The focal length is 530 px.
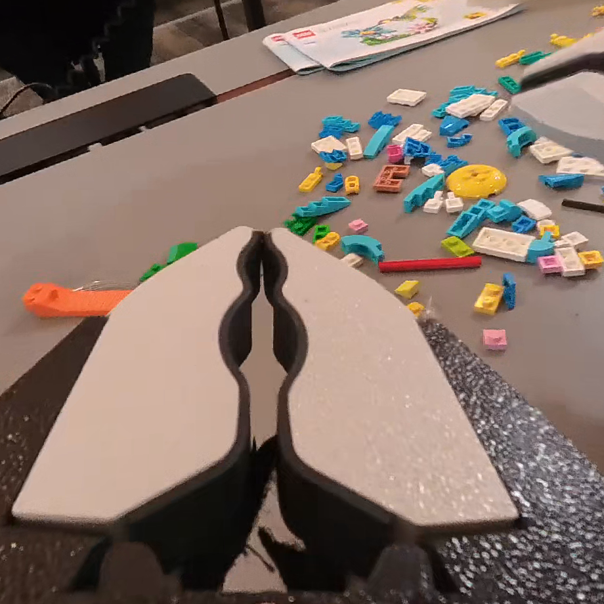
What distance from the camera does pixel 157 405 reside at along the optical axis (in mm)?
78

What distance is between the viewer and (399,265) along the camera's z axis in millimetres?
262

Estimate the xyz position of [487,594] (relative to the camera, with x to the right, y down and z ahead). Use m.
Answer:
(0.019, 0.031, 0.060)

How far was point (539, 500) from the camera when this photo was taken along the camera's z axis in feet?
0.230

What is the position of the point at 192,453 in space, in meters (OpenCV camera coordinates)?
(-0.015, 0.020, 0.072)

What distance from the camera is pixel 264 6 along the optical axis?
338.2cm

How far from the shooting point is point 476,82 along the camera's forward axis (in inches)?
15.87

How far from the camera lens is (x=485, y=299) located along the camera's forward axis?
0.236m

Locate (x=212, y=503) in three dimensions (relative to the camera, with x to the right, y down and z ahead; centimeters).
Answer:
(-1.2, 2.6, 7.0)

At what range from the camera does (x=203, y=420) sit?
7.7cm

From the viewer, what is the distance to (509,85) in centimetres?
37.9

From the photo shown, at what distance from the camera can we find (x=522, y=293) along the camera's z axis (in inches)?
9.52
